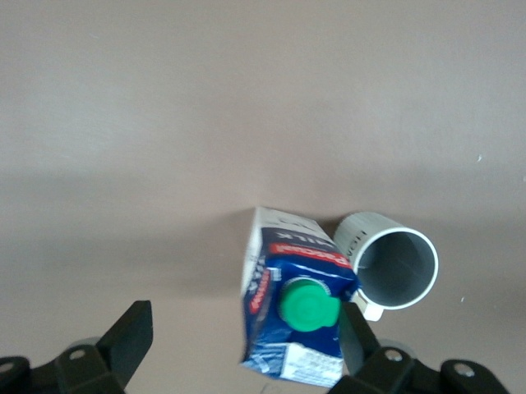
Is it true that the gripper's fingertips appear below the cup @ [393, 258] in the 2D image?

Yes.

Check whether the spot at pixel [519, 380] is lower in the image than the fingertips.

Yes.

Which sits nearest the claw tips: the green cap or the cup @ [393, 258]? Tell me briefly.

The green cap is nearest.

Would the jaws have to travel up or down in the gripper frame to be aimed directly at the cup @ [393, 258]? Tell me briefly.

Shift down.

